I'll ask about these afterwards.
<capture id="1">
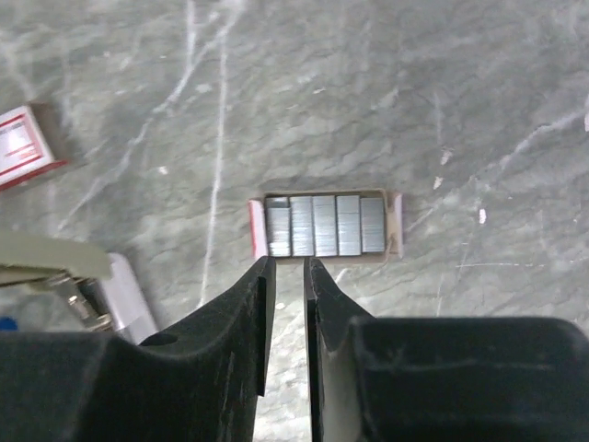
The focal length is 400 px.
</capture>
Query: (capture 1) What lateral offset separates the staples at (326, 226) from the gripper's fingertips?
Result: Right 18 millimeters
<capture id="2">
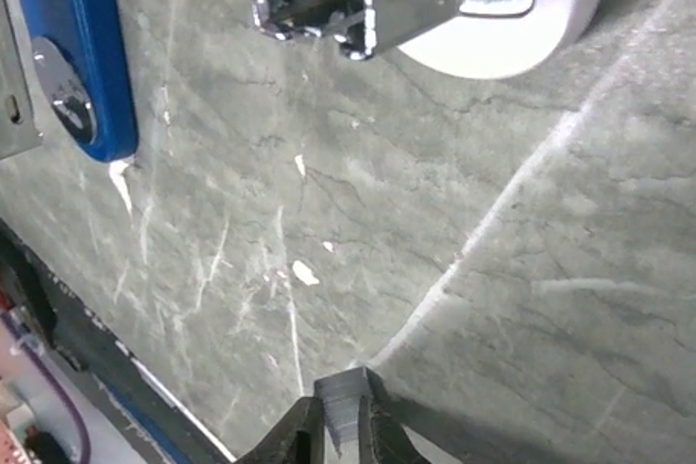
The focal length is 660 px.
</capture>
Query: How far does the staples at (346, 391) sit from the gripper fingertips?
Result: 7 millimeters
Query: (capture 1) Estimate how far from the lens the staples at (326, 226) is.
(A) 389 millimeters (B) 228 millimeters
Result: B
